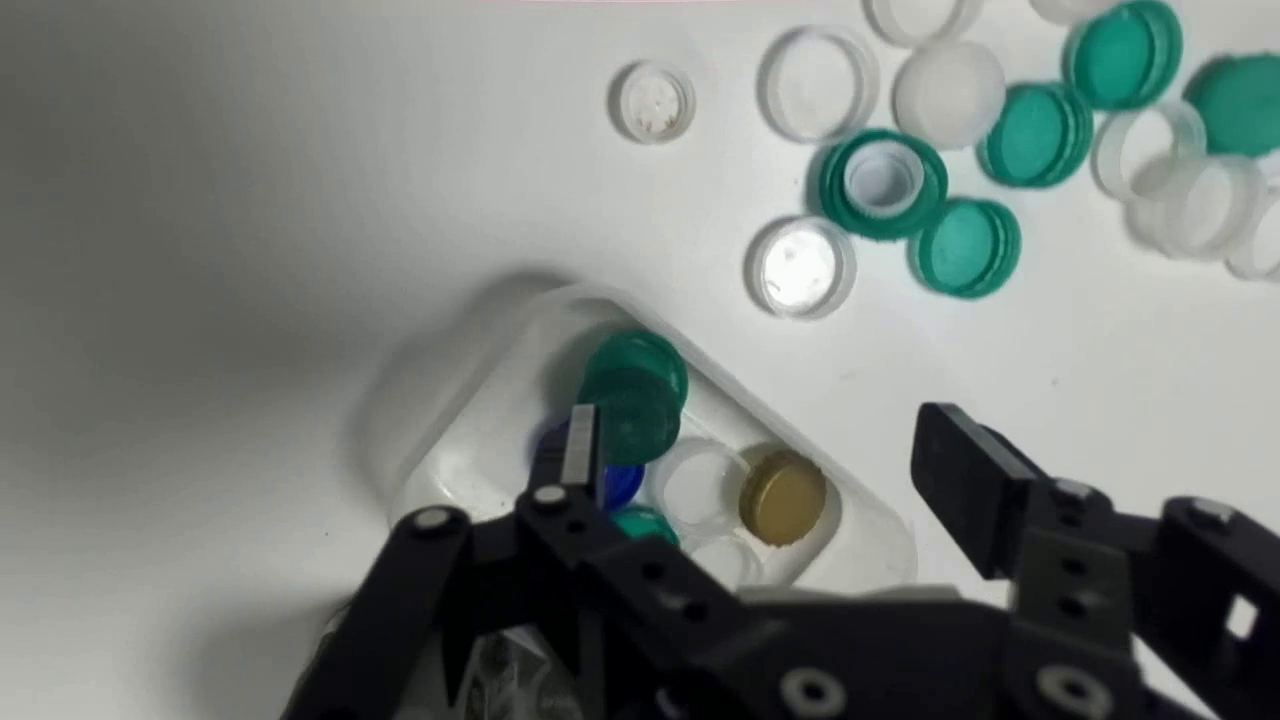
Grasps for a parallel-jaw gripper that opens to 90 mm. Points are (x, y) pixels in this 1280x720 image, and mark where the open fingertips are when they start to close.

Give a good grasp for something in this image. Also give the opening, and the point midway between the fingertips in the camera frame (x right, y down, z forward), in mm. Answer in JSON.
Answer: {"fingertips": [[854, 264], [875, 98]], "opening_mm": 62, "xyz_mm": [90, -67, 262]}

